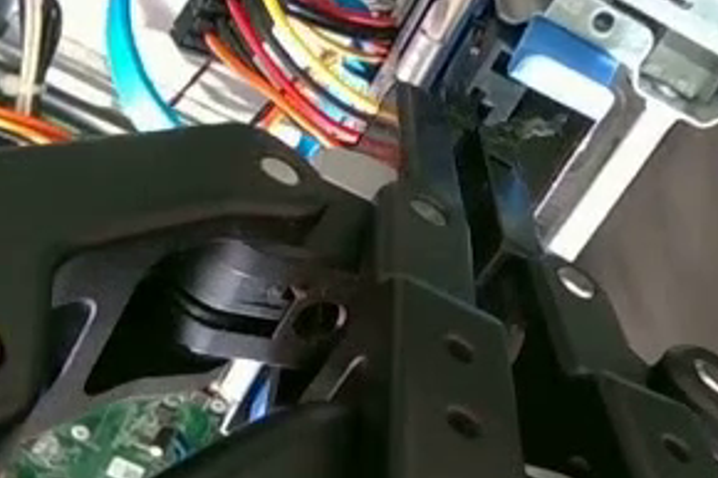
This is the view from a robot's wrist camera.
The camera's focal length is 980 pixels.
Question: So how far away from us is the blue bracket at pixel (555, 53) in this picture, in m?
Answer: 0.152 m

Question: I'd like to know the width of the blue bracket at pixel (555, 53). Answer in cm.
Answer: 1.1 cm

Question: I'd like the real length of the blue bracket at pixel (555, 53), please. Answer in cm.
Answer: 1.7 cm

